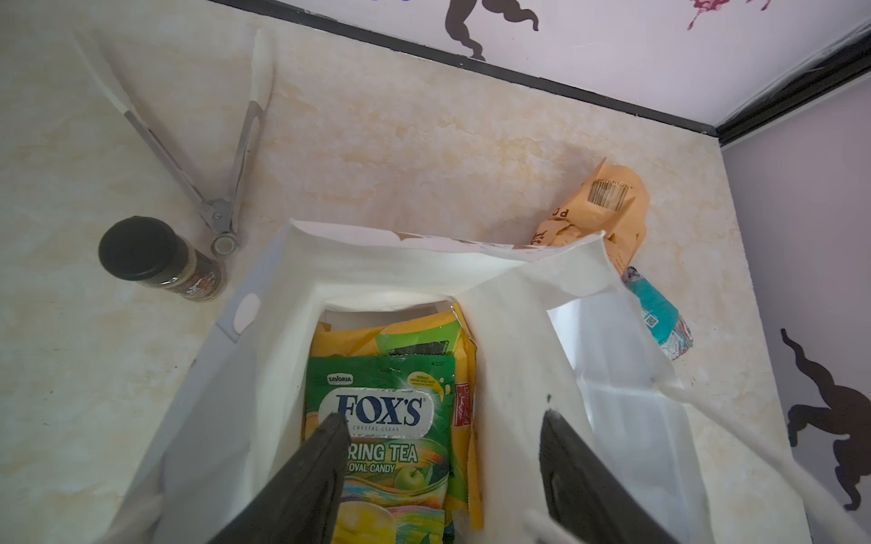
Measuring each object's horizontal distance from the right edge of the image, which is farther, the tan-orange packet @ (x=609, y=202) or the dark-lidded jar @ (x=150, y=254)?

The dark-lidded jar

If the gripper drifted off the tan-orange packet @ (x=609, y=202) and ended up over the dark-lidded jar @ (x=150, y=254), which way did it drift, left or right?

Left

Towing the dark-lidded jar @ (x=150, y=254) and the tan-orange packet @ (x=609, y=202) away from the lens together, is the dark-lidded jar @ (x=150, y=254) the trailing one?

Yes

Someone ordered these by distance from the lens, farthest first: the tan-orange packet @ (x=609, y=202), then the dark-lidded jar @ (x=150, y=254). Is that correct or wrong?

Correct

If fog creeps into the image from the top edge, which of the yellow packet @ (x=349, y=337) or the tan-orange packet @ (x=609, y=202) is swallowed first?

The tan-orange packet

